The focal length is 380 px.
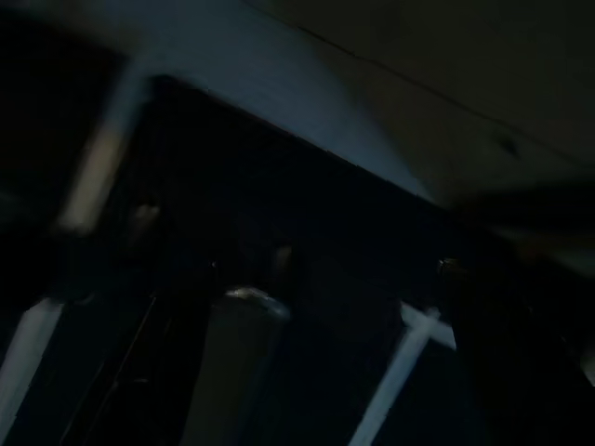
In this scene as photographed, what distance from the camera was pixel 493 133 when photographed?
2.331 feet

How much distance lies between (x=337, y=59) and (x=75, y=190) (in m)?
0.519

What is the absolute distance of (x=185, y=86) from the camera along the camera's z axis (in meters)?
0.660

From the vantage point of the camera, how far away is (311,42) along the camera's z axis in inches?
26.26

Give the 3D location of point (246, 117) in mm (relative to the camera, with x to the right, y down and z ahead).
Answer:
(-88, -176, 660)

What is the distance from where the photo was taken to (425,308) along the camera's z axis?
0.672 m

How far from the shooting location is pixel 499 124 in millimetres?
716

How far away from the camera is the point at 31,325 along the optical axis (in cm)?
68.9

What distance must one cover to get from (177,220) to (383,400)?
1.621 ft

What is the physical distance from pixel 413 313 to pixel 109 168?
600mm

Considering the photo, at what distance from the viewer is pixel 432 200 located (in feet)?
2.206

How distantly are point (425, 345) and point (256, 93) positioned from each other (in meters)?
0.550

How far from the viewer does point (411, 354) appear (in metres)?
0.680

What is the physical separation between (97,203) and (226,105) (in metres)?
0.288

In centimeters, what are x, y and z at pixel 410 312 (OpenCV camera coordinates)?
(20.4, 17.0, 67.3)

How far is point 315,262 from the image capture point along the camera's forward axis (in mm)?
662

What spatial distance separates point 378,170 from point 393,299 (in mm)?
232

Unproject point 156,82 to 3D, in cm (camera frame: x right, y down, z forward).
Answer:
(-24.7, -23.9, 66.2)
